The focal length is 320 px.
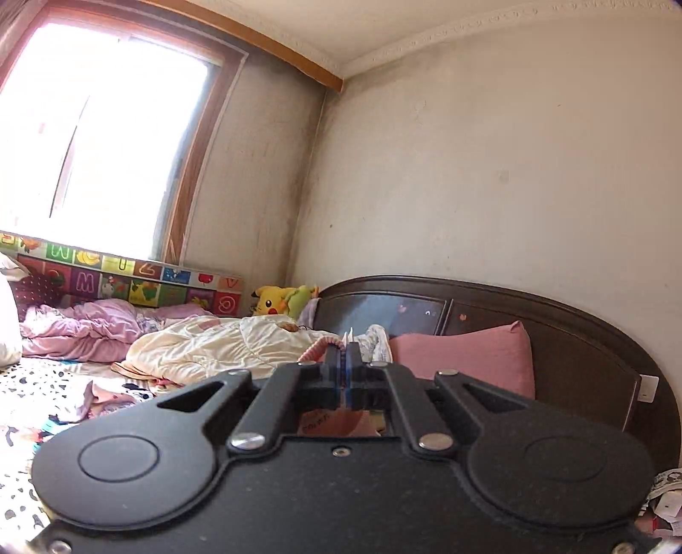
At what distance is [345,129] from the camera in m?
1.91

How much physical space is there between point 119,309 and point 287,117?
5.265ft

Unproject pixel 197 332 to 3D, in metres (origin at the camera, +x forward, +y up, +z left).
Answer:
(1.118, -0.222, 0.563)

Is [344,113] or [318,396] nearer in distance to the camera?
[318,396]

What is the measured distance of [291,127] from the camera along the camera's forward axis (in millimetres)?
2009

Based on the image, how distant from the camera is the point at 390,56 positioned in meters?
1.72

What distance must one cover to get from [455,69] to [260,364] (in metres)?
1.66

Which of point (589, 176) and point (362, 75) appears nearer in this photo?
point (589, 176)

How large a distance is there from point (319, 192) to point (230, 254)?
682 millimetres

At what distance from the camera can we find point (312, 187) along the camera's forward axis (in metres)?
2.04

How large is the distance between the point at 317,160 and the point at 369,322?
1243mm

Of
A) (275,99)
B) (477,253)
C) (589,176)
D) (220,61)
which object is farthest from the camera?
(275,99)

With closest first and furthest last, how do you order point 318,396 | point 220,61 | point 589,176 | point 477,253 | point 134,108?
point 318,396, point 589,176, point 477,253, point 134,108, point 220,61

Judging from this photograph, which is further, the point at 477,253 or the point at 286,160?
the point at 286,160

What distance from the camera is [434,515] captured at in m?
0.04

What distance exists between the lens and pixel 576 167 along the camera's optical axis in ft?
2.92

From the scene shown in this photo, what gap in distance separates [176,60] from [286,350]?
6.166ft

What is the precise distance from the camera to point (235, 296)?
1.83 m

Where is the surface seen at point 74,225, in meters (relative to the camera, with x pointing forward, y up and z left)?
(1.214, 0.258, 1.419)

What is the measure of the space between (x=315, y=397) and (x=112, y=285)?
5.645ft

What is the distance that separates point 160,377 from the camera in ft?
3.05

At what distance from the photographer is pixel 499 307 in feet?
3.33

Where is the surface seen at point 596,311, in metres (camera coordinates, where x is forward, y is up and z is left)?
(0.791, -0.123, -0.831)
